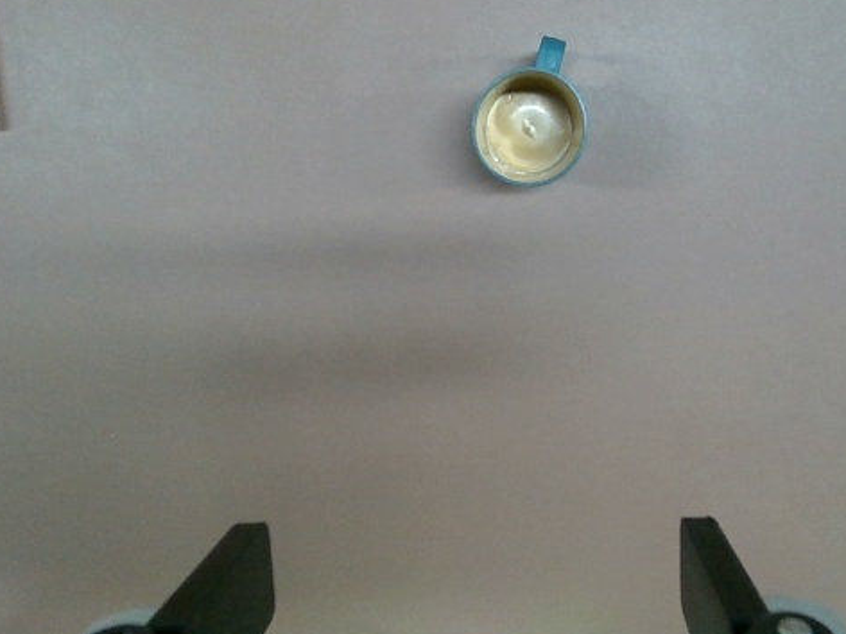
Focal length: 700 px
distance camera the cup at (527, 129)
57.2 centimeters.

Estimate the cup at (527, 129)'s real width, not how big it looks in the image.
9.0 centimeters.

